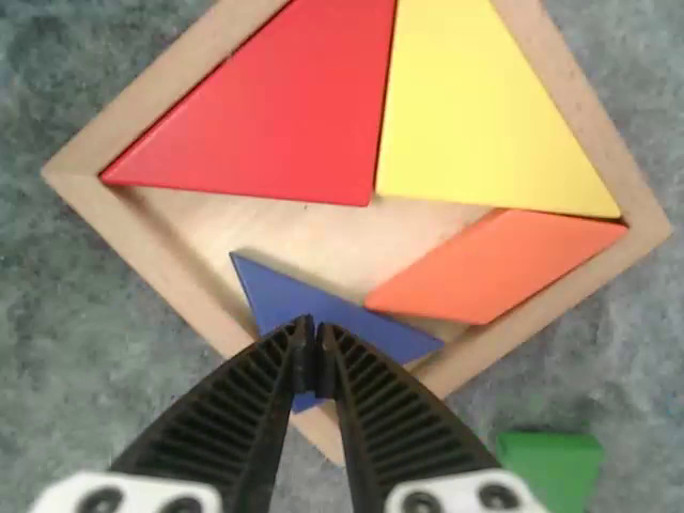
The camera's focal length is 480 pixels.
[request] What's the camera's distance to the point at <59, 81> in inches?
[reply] Around 4.9in
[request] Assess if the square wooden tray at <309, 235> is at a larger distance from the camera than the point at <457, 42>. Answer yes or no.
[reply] Yes
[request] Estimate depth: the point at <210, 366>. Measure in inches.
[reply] Around 5.9in
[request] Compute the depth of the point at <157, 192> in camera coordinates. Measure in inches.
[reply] Around 5.2in
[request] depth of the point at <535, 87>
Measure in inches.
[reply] Around 4.8in
